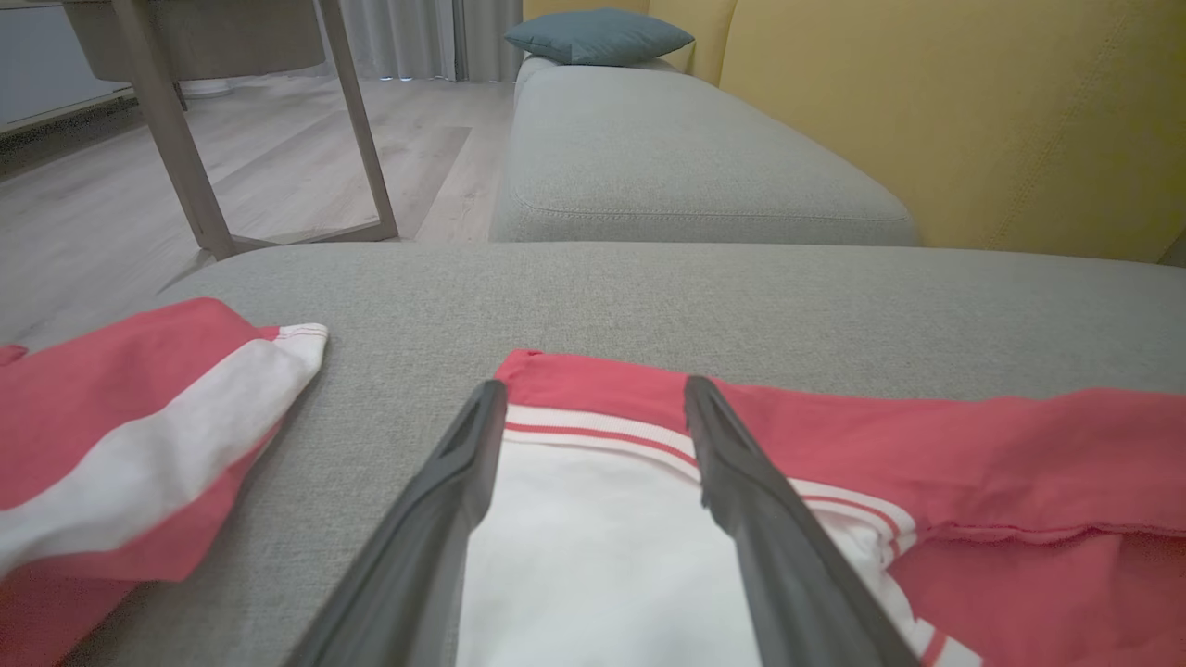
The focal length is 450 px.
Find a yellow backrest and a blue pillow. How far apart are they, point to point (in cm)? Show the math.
Yellow backrest: at (972, 112), depth ≈ 54.6 cm
Blue pillow: at (598, 34), depth ≈ 138.8 cm
Offset in the image plane ≈ 83.2 cm
Depth offset = 138.8 − 54.6 = 84.2 cm
Distance = √(offset in the image plane² + depth offset²) = √(83.2² + 84.2²) = 118.4 cm
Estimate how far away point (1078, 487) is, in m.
0.158
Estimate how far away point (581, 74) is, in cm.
119.0
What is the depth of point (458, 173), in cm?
159.6
